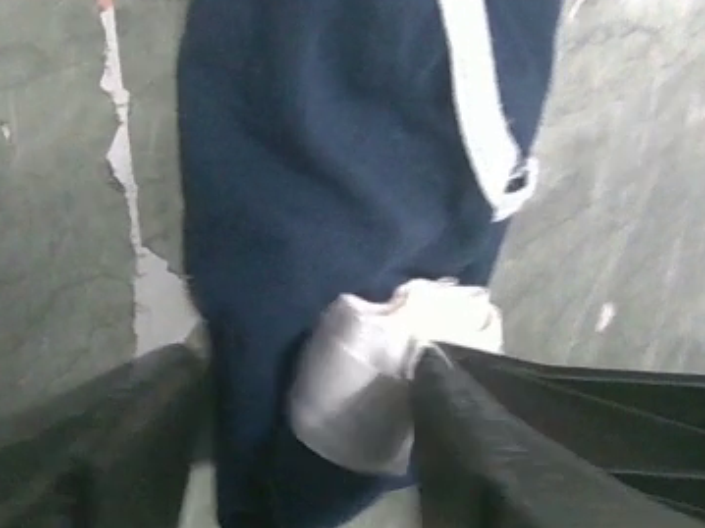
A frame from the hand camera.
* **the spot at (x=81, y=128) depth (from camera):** 12.6 cm.
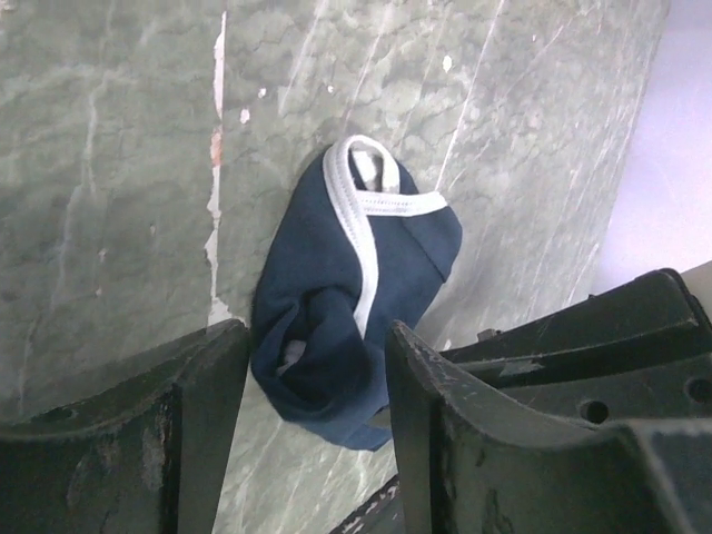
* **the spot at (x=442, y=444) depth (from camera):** 7.6 cm.
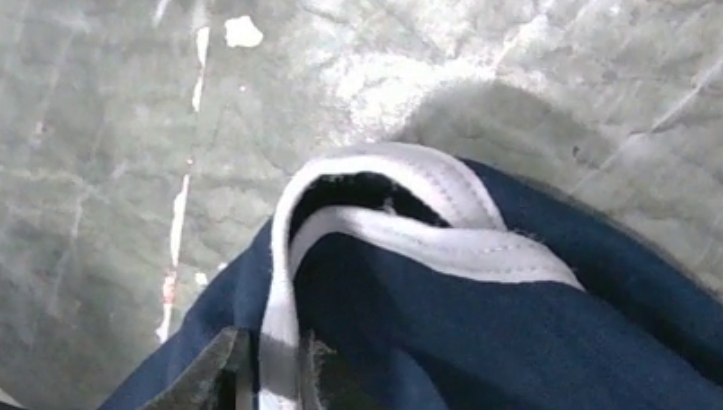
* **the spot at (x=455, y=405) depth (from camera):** 14.0 cm.
